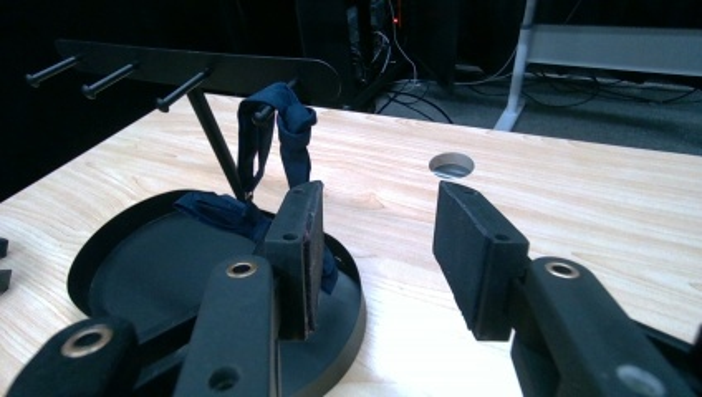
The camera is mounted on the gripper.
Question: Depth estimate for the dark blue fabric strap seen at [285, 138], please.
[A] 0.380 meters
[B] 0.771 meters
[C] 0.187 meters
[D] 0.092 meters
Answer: [C] 0.187 meters

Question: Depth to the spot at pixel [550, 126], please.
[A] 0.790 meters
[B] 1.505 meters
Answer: [B] 1.505 meters

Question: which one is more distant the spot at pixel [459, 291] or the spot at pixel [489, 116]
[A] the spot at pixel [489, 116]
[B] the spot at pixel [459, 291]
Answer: [A] the spot at pixel [489, 116]

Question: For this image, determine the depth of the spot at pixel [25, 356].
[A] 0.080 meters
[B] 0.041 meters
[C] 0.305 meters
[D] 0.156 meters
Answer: [C] 0.305 meters

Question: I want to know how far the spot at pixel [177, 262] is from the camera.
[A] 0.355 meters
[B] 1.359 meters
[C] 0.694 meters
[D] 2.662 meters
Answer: [A] 0.355 meters

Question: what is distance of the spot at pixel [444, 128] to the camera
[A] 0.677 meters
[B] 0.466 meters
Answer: [B] 0.466 meters

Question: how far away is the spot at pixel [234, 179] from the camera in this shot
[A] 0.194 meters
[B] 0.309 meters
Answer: [B] 0.309 meters

